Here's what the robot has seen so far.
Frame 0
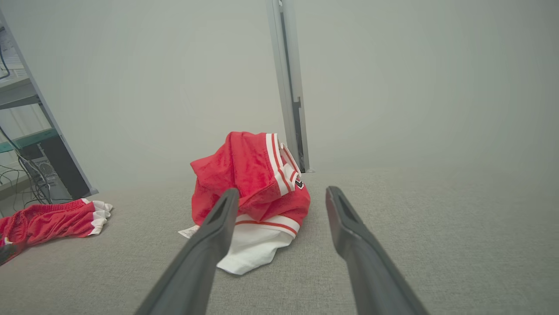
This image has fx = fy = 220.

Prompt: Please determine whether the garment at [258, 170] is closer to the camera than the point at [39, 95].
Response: Yes.

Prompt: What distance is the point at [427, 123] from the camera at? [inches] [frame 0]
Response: 25.2

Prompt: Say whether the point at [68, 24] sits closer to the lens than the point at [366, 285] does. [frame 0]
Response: No.

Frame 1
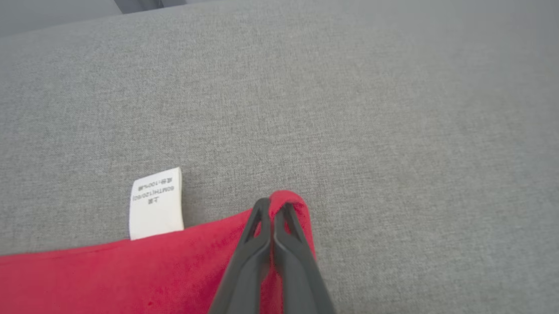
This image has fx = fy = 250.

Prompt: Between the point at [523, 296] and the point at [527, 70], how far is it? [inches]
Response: 5.5

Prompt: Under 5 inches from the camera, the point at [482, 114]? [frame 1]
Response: No.

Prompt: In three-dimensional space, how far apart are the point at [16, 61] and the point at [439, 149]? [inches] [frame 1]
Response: 11.4

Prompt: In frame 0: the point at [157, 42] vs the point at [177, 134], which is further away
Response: point at [177, 134]

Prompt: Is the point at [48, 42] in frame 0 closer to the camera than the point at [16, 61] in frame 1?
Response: No.

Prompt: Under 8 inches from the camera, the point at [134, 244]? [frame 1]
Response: Yes.

